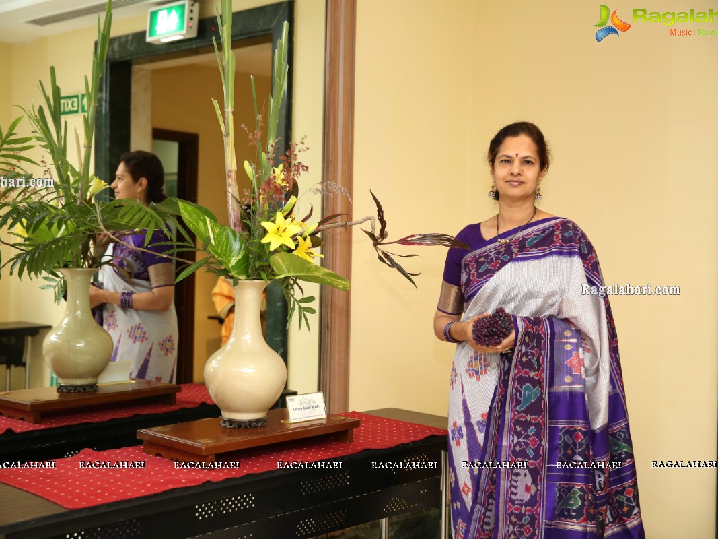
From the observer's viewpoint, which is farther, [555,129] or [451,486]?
[555,129]

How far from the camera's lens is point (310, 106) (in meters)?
2.85

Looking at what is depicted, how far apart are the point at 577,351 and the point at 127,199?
1153mm

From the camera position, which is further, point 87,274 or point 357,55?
point 357,55

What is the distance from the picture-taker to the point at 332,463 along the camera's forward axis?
1.79 metres

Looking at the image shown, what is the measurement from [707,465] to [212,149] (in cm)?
203

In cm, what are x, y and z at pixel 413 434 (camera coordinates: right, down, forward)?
(14, 44, 213)

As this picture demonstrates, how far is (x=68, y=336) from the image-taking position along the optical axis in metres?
2.06

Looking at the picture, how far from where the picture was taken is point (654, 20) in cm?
301

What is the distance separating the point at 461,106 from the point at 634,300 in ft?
3.61

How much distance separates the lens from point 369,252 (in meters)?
2.97

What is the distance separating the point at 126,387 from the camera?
2.17 m

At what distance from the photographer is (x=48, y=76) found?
2.10 metres

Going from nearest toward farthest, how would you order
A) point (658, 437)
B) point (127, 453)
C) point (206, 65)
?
point (127, 453), point (206, 65), point (658, 437)

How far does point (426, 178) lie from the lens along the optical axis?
3255 mm

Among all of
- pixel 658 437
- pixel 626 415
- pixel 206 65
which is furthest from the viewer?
pixel 658 437

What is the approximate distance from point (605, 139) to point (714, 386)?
1.00 meters

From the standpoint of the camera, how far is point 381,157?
301 centimetres

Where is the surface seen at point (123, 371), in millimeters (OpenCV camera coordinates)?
(-662, 287, 2252)

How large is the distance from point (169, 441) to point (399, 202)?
1.65 m

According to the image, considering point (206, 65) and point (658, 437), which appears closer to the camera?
point (206, 65)

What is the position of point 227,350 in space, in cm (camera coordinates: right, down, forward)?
(-29, 18, 180)

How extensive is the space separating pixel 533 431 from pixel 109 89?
1494 mm
